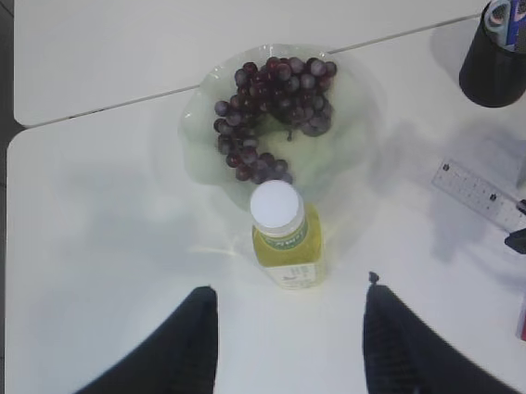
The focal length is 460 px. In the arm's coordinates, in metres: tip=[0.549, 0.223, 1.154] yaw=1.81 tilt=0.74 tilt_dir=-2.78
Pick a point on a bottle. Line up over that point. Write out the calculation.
Bottle: at (286, 230)
Going straight down, the gripper lands at: (325, 361)
Error right in the picture ≈ -0.022 m
Error up in the picture ≈ 0.087 m
Picture right, in the arm's axes = (cos(yaw), sin(yaw)) = (cos(1.81), sin(1.81)) = (-0.237, 0.972)
Picture up, in the arm's axes = (-sin(yaw), cos(yaw)) = (-0.972, -0.237)
Move = error right × picture right + error up × picture up = -0.022 × (-0.237, 0.972) + 0.087 × (-0.972, -0.237) = (-0.079, -0.042) m
Target = tip + move = (0.549, 0.223) + (-0.079, -0.042) = (0.470, 0.181) m
Distance to move = √((-0.079)² + (-0.042)²) = 0.089 m
Lined up before the move (within 0.02 m)? 0.089 ≥ 0.02, so no
